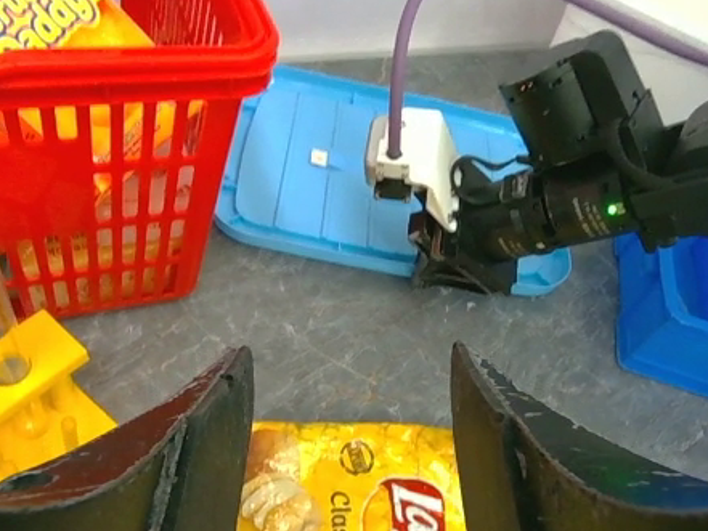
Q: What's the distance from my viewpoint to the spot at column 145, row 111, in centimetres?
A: 30.9 centimetres.
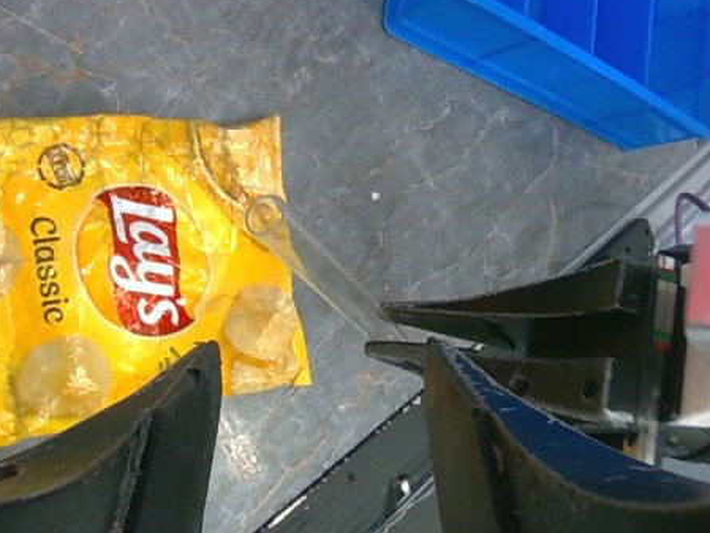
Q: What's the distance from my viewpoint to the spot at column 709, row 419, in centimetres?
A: 20.7 centimetres.
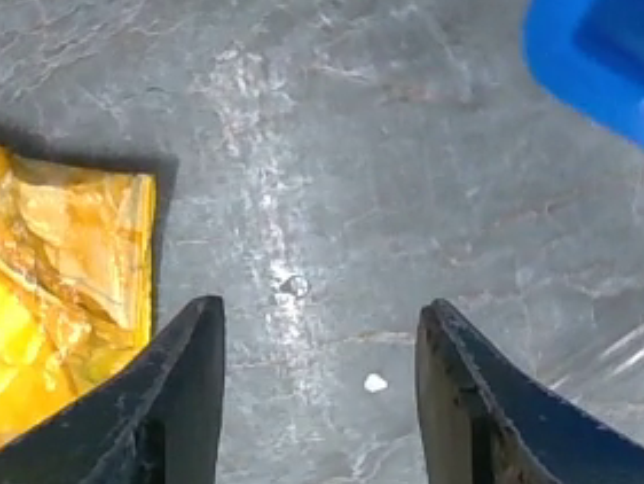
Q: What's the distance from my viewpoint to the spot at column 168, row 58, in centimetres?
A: 28.2 centimetres.
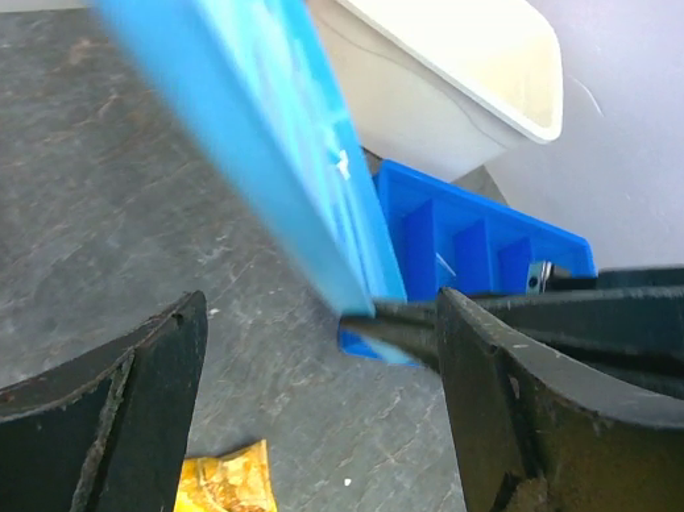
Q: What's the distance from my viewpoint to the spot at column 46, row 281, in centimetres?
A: 41.4 centimetres.
